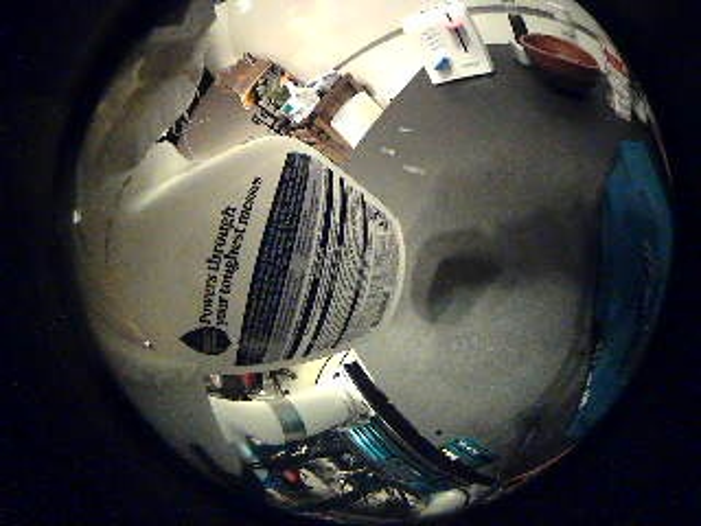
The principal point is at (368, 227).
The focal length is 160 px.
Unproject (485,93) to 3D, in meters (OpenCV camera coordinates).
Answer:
(0.233, -0.267, 0.243)

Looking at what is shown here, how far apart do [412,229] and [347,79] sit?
1157mm

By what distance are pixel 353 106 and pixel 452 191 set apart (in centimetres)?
90.9

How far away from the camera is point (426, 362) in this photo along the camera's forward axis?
15.3cm

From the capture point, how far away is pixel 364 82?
97.5 cm

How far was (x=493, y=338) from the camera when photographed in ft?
0.405

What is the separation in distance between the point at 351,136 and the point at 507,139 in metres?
0.853

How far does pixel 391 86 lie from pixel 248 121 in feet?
15.277

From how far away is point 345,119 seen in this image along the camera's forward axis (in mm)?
830

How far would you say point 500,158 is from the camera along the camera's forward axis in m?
0.190

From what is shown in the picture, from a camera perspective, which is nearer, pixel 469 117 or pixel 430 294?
pixel 430 294

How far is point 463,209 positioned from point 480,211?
2.4 cm

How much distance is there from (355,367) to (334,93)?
4.222ft

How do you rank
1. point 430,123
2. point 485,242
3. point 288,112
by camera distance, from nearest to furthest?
point 485,242
point 430,123
point 288,112

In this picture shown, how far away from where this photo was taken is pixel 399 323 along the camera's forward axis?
19.4 cm

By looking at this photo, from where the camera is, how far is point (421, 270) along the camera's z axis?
0.679 feet

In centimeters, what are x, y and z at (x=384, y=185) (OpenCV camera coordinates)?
(2.0, -6.9, 31.2)

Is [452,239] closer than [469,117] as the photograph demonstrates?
Yes

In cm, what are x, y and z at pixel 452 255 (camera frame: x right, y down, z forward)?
(9.7, 4.3, 19.0)

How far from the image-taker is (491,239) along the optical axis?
0.167 metres

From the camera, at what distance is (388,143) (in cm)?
35.9

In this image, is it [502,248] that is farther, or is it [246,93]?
[246,93]

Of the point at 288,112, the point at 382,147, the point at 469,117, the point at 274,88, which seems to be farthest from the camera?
the point at 288,112
